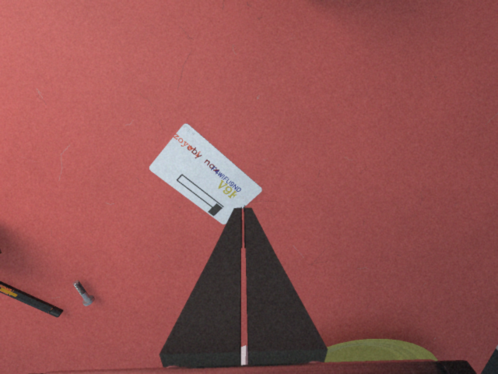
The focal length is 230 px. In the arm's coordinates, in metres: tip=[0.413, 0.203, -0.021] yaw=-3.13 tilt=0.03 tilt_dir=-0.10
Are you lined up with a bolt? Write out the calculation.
Bolt: at (84, 294)
Where the gripper would land: (245, 174)
Offset right in the image ≈ -0.183 m
Offset up in the image ≈ -0.145 m
Image right, in the arm's axes = (cos(yaw), sin(yaw)) = (cos(-3.13), sin(-3.13)) = (-1.000, -0.012)
Image up, in the arm's axes = (-sin(yaw), cos(yaw)) = (0.012, -1.000)
Move = offset right · image right + offset up · image up = -0.183 · (-1.000, -0.012) + (-0.145) · (0.012, -1.000) = (0.181, 0.147) m
New position = tip + move = (0.413, 0.203) + (0.181, 0.147) = (0.594, 0.350) m
Distance to move = √(0.181² + 0.147²) = 0.233 m
Lined up (within 0.02 m)? 0.233 ≥ 0.02, so no
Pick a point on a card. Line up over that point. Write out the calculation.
Card: at (204, 174)
Where the gripper would land: (245, 174)
Offset right in the image ≈ -0.036 m
Offset up in the image ≈ -0.001 m
Image right, in the arm's axes = (cos(yaw), sin(yaw)) = (cos(-3.13), sin(-3.13)) = (-1.000, -0.012)
Image up, in the arm's axes = (-sin(yaw), cos(yaw)) = (0.012, -1.000)
Move = offset right · image right + offset up · image up = -0.036 · (-1.000, -0.012) + (-0.001) · (0.012, -1.000) = (0.036, 0.001) m
New position = tip + move = (0.413, 0.203) + (0.036, 0.001) = (0.449, 0.204) m
Distance to move = √(0.036² + 0.001²) = 0.036 m
Lined up before moving (within 0.02 m)? 0.036 ≥ 0.02, so no
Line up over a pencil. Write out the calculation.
Pencil: at (29, 300)
Where the gripper would land: (245, 174)
Offset right in the image ≈ -0.250 m
Offset up in the image ≈ -0.157 m
Image right, in the arm's axes = (cos(yaw), sin(yaw)) = (cos(-3.13), sin(-3.13)) = (-1.000, -0.012)
Image up, in the arm's axes = (-sin(yaw), cos(yaw)) = (0.012, -1.000)
Move = offset right · image right + offset up · image up = -0.250 · (-1.000, -0.012) + (-0.157) · (0.012, -1.000) = (0.248, 0.160) m
New position = tip + move = (0.413, 0.203) + (0.248, 0.160) = (0.661, 0.363) m
Distance to move = √(0.248² + 0.160²) = 0.295 m
Lined up before moving (within 0.02 m)? 0.295 ≥ 0.02, so no
